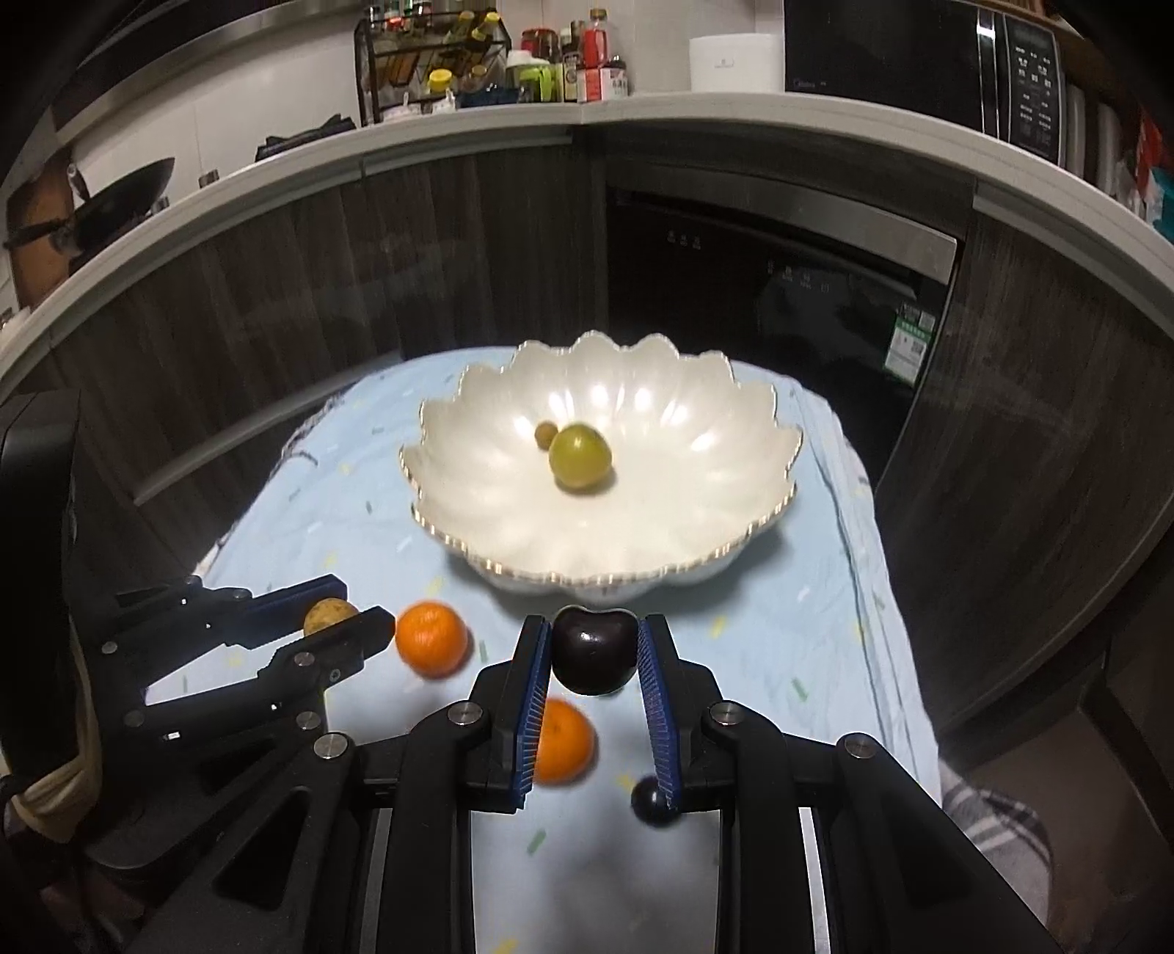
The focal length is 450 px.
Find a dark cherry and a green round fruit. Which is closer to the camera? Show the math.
Dark cherry: at (593, 647), depth ≈ 12.0 cm
Green round fruit: at (580, 455), depth ≈ 32.5 cm
Depths: 12.0 < 32.5
Answer: dark cherry
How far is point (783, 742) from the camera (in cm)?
6.7
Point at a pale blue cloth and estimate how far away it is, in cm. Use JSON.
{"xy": [800, 630], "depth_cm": 25.6}
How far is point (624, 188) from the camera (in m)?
0.61
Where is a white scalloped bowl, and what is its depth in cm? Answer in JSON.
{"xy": [703, 459], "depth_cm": 36.4}
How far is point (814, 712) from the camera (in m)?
0.22
